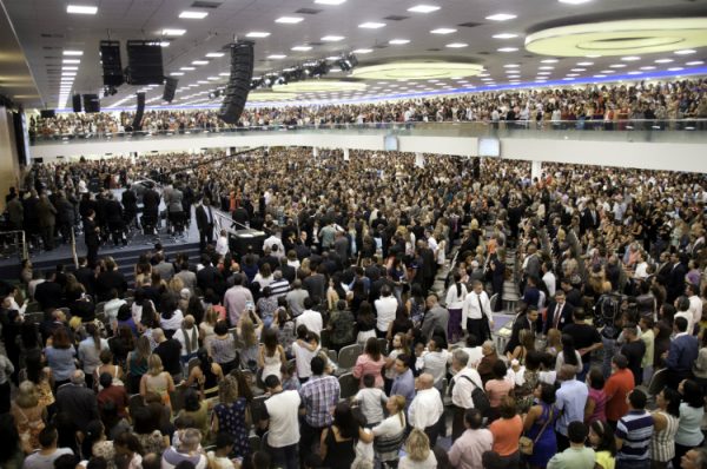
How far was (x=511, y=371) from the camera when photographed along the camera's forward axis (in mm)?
5750

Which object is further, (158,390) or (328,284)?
(328,284)

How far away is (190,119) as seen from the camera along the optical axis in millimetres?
43594

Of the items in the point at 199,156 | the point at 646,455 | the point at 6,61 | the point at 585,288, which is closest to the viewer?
the point at 646,455

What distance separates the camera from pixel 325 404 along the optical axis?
17.3 feet

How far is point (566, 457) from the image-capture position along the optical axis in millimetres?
4383

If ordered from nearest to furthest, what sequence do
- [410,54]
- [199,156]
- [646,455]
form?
[646,455] → [410,54] → [199,156]

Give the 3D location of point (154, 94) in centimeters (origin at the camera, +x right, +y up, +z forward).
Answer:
(-1156, 813, 3291)

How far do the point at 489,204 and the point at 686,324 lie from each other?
11.0 meters

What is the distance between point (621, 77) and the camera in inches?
1174

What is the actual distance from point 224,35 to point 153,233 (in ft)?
18.0

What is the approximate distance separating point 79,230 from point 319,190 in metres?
8.03

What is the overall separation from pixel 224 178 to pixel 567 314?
21.2m

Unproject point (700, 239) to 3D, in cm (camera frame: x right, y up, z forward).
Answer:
(700, -11, 1140)

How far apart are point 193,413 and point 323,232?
28.3 feet

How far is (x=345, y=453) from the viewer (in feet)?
15.9

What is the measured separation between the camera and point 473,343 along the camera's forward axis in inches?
247

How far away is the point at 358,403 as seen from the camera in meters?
5.26

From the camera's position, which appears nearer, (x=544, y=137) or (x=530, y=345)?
(x=530, y=345)

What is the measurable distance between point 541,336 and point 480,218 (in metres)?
7.65

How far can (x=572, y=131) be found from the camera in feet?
63.9

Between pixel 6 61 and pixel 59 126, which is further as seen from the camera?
pixel 59 126

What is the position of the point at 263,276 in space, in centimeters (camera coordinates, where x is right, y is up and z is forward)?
(-144, -67, 902)
